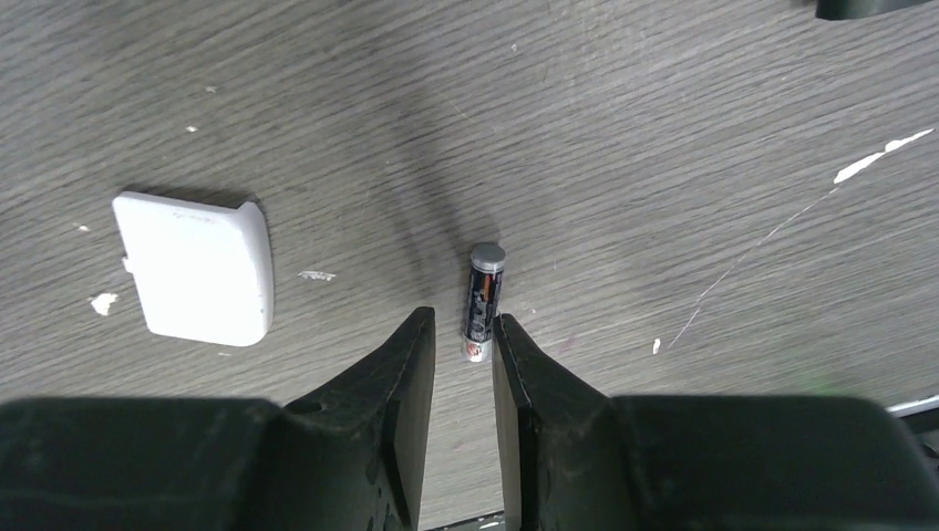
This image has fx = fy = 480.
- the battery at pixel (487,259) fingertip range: 2.3cm
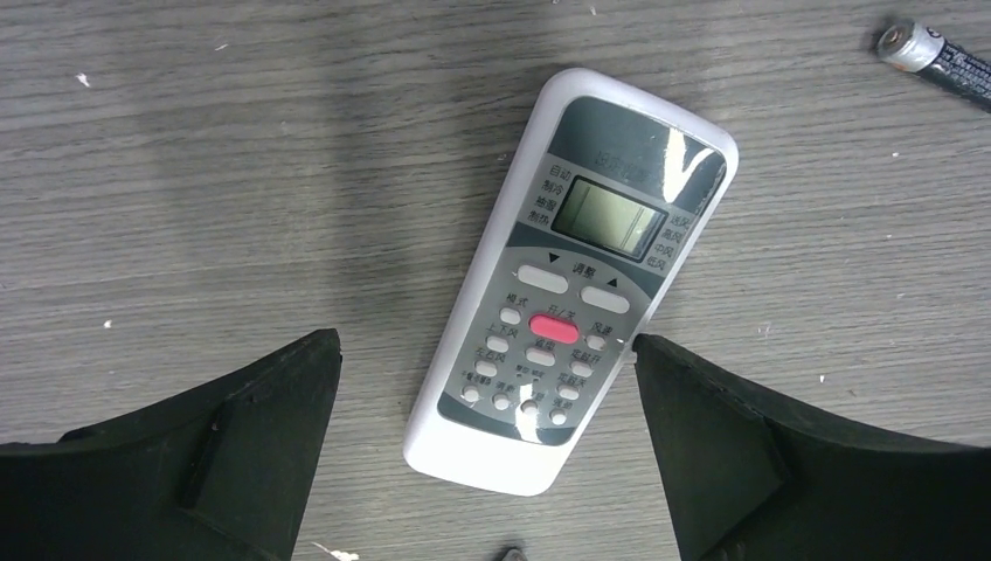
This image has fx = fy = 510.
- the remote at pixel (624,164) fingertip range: 6.4cm
